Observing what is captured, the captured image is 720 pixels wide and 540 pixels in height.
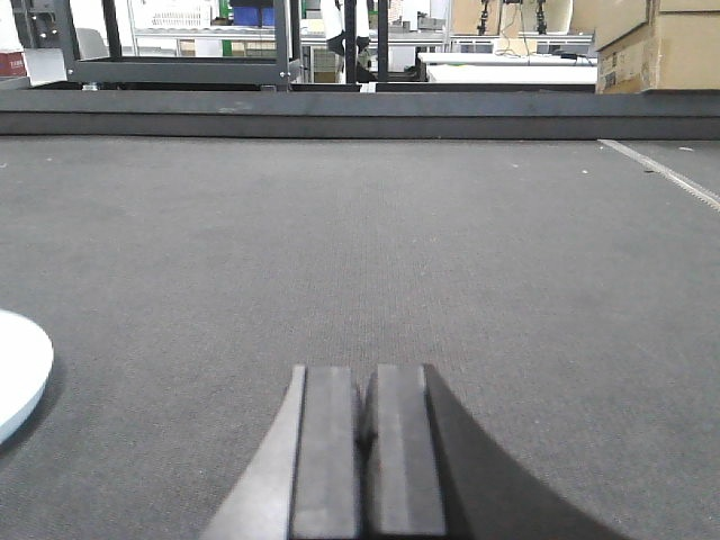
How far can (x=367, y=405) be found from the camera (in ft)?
0.332

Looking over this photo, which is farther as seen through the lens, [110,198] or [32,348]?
[110,198]

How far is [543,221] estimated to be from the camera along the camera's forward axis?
2.031ft

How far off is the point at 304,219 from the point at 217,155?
12.80 inches

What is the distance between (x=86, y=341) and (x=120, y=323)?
2.9 cm

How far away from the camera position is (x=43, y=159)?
858 mm

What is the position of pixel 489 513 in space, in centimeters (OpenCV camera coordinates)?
(1.6, 3.3, 7.0)

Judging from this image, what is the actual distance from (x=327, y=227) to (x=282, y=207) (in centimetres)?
8.7

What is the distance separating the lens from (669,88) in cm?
87.1

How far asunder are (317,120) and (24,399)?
733 millimetres

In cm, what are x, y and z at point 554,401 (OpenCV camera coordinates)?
(11.9, 9.2, 34.2)

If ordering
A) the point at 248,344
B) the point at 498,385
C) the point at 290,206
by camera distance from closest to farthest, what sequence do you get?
the point at 498,385 < the point at 248,344 < the point at 290,206

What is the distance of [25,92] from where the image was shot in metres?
0.997

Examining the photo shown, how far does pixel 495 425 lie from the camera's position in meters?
0.323

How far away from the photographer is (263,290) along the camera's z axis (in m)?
0.475

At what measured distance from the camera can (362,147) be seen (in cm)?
92.7

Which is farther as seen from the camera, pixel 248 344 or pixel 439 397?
pixel 248 344

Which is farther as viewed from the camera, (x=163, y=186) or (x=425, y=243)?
(x=163, y=186)

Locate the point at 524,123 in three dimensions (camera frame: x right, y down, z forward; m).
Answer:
(0.282, -0.219, 0.950)

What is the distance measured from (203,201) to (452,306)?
0.369m

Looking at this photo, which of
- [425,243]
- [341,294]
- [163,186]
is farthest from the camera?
[163,186]

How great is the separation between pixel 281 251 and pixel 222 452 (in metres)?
0.273

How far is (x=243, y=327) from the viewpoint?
0.421m
